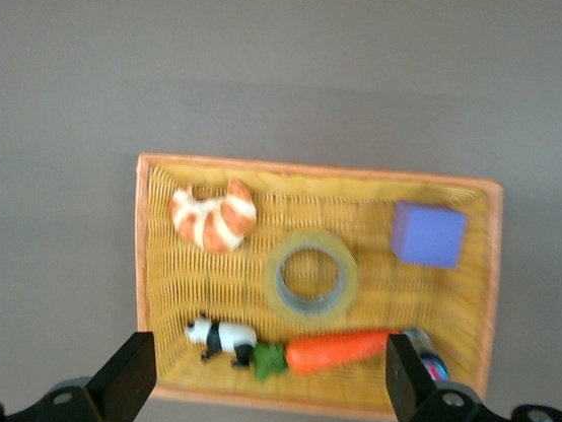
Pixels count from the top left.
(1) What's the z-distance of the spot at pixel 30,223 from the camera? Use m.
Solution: Depth: 0.52 metres.
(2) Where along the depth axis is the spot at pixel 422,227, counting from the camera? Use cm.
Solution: Roughly 42 centimetres from the viewpoint.
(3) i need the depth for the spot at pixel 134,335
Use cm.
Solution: Looks like 15 centimetres.
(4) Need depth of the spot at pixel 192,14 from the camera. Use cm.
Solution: 47 centimetres.
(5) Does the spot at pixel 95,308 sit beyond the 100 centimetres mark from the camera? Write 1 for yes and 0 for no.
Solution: 0
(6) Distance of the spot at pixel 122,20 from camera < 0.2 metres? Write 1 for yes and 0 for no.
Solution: 0
